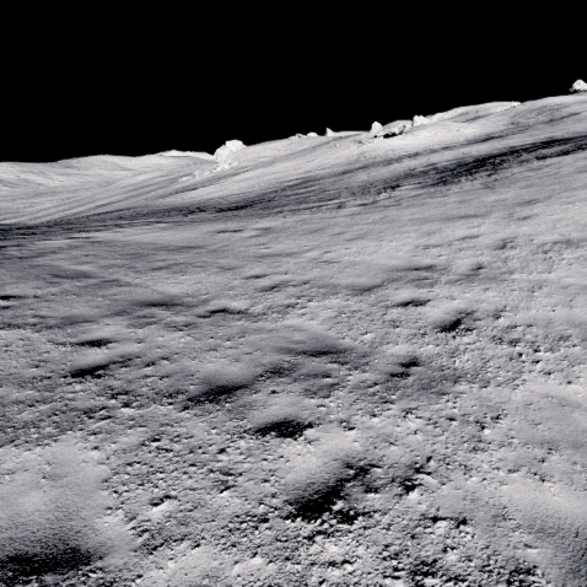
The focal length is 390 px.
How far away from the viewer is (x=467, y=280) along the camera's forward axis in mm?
8234

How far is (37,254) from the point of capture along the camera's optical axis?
14.7m

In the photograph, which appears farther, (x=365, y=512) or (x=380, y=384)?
(x=380, y=384)

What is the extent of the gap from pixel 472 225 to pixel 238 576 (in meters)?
10.7

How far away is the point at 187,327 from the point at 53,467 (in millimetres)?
3536

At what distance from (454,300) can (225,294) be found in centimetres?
495

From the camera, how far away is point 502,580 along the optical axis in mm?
2972

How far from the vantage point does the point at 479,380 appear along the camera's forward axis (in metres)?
5.36

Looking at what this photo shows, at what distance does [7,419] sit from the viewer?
4975 mm

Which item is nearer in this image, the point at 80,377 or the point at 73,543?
the point at 73,543

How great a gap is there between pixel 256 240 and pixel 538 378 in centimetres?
1020

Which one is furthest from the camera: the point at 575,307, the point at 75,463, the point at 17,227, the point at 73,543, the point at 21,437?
the point at 17,227

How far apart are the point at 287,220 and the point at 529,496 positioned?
46.3ft

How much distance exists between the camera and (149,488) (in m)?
3.89

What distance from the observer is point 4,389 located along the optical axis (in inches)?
222

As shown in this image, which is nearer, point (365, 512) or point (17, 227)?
point (365, 512)

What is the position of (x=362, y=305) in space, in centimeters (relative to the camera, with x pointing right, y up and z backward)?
(139, -22, -775)

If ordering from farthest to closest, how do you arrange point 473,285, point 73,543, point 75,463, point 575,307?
point 473,285
point 575,307
point 75,463
point 73,543

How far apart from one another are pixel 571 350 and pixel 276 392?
4.36 metres

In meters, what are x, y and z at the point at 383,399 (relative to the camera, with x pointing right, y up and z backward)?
(1.16, -1.35, -5.02)

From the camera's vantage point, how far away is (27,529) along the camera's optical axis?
354cm

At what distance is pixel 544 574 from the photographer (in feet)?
9.81

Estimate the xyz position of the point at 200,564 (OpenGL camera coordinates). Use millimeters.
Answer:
(-728, -2138, -3197)
